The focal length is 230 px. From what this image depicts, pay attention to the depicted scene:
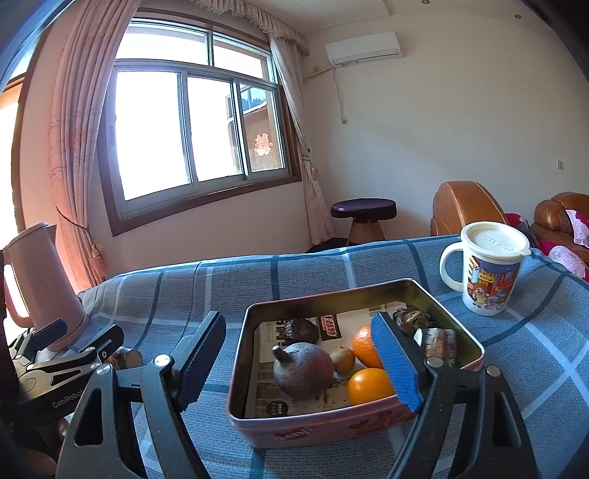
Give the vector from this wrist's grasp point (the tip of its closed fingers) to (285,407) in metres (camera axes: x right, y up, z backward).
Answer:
(-0.011, -0.097, -0.034)

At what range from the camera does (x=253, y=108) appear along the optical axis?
176.9 centimetres

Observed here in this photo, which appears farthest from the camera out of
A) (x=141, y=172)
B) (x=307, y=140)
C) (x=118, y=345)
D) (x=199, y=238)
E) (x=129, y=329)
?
(x=307, y=140)

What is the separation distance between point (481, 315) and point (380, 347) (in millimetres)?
235

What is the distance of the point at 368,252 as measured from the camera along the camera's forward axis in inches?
12.60

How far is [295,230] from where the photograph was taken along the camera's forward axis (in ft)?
7.438

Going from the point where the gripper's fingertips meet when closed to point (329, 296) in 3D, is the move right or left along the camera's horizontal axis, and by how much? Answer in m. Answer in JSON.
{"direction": "right", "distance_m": 0.036}

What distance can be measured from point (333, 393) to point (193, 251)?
53.01 inches

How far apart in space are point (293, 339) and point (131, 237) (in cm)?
116.1

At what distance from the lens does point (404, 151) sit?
1939mm

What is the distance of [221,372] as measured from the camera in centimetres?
21.2

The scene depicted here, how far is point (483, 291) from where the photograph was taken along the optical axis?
20.1 cm

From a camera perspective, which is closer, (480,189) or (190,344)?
(190,344)

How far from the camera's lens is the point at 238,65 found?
1533mm

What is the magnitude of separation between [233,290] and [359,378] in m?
0.223

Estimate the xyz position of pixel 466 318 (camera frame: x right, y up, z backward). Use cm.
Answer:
(21.6, -8.3, -21.9)

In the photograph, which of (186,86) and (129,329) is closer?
(129,329)

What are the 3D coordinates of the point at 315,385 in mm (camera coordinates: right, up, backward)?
(14, -101, -154)

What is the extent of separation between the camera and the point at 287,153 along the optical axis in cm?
213.1

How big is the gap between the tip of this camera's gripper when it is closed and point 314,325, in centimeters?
12.0

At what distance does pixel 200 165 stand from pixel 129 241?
746mm

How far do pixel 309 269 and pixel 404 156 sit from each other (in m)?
2.202

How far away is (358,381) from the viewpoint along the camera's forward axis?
0.490ft

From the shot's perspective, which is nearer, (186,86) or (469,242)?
(469,242)

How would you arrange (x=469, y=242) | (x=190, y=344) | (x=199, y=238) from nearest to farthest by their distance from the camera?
(x=190, y=344), (x=469, y=242), (x=199, y=238)

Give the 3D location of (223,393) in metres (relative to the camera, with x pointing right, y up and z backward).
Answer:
(-0.072, -0.137, -0.184)

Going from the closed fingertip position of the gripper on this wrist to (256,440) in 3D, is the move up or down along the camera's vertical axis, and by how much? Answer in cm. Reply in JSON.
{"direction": "down", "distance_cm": 9.2}
